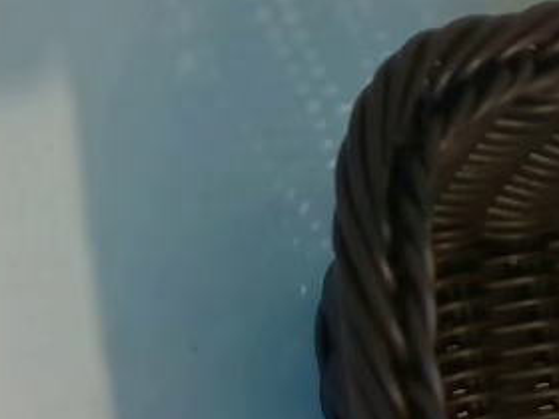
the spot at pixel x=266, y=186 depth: 23cm
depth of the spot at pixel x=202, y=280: 23cm
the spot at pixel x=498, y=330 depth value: 24cm
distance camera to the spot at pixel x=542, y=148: 20cm
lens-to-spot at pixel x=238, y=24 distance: 23cm
